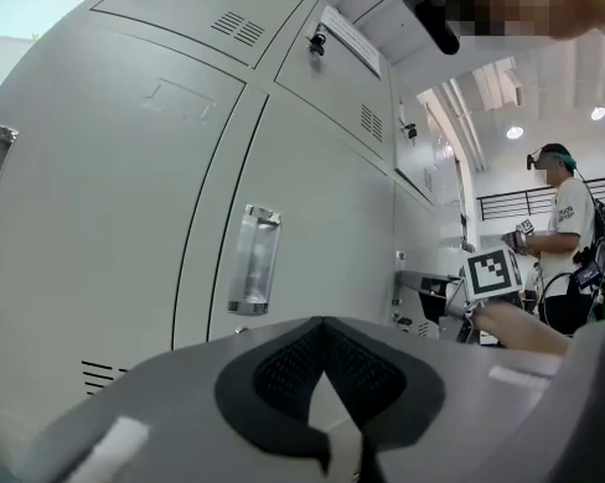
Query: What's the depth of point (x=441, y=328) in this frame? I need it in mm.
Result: 229 mm.
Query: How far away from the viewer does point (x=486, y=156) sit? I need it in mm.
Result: 3397 mm.
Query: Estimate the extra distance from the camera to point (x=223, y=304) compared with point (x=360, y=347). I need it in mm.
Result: 91 mm.
